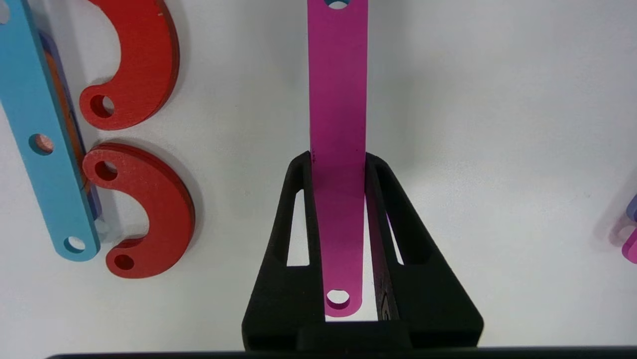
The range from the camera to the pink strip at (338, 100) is 5 in.
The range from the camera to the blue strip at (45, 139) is 5 in.
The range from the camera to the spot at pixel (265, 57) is 5 in.
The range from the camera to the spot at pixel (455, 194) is 6 in.
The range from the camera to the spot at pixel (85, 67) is 5 in.
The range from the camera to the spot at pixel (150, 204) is 6 in.
